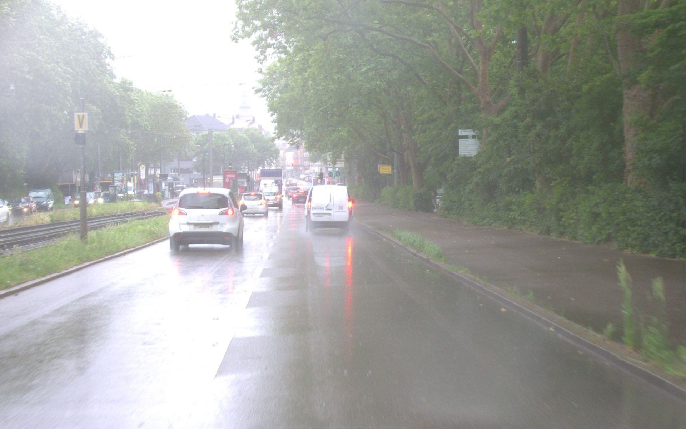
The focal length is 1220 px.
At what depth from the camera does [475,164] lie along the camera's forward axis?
47.6m

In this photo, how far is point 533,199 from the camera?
38.7 metres

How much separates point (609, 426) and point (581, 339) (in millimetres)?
4841

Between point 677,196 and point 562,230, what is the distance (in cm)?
1130

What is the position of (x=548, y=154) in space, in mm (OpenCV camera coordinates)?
(6128, -1624, 36094)

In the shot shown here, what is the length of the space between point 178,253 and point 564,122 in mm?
11838

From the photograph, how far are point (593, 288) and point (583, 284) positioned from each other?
70 centimetres

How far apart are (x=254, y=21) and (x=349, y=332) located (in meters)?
35.3

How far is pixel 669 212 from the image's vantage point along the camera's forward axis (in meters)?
23.9

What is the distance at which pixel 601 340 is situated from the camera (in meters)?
11.9

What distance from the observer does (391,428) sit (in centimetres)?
798

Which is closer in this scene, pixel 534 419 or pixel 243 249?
pixel 534 419

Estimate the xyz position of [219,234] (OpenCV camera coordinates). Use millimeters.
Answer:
(-3052, 608, 30841)

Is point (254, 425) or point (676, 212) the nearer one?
point (254, 425)

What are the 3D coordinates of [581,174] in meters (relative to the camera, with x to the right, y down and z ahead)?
(7.16, -1.04, 36.38)

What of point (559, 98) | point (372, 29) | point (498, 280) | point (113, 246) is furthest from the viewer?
point (372, 29)

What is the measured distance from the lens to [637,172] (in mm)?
27743

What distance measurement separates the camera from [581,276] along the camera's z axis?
1982 cm

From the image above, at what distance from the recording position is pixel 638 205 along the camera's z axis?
87.7 ft

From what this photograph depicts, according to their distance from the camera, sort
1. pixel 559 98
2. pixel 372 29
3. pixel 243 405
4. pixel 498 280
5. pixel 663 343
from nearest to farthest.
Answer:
pixel 243 405, pixel 663 343, pixel 498 280, pixel 559 98, pixel 372 29

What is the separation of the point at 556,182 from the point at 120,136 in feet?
51.0

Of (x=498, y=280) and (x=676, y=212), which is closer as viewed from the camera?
(x=498, y=280)

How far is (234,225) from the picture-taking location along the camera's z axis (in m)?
30.9
